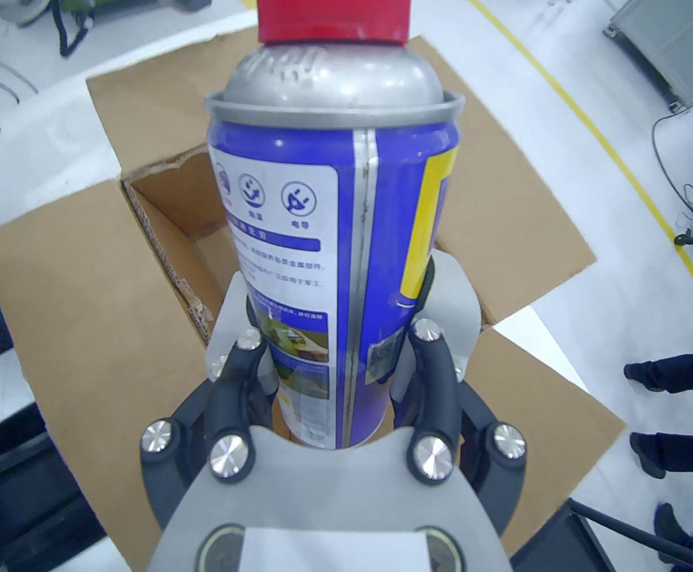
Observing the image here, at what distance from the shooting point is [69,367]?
0.614 feet

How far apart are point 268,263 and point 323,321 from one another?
0.023 metres

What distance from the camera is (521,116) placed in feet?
4.776

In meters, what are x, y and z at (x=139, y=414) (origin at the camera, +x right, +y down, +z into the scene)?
(-0.154, 0.095, 0.193)

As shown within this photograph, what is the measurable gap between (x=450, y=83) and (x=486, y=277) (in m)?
0.205

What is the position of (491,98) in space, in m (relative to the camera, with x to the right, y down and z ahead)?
(0.838, -1.087, 1.448)

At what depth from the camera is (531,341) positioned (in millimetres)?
449

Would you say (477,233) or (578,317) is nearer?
(477,233)

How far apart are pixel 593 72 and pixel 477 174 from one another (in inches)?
104.53

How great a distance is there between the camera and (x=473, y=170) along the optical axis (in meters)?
0.261

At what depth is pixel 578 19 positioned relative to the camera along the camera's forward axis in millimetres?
1866

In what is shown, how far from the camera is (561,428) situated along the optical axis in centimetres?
18.9

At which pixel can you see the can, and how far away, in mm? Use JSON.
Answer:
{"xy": [340, 220], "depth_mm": 60}

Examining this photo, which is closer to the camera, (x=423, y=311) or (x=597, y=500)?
(x=423, y=311)

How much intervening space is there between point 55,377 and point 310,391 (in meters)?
0.218

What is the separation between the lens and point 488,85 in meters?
1.471

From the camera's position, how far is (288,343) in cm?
8.9

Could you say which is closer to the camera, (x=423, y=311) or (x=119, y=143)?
(x=423, y=311)
